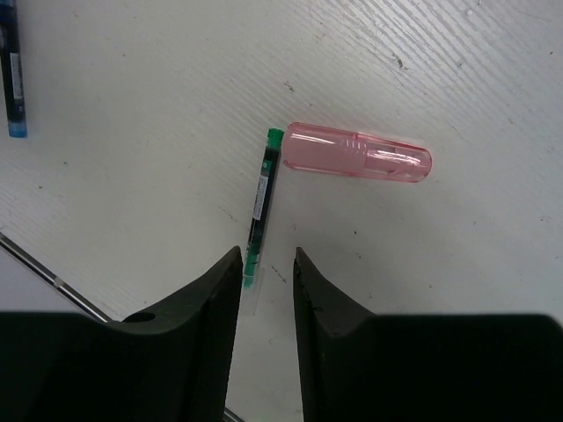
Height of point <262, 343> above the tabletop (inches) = 0.0
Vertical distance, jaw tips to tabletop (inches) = 3.3
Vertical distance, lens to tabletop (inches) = 8.4
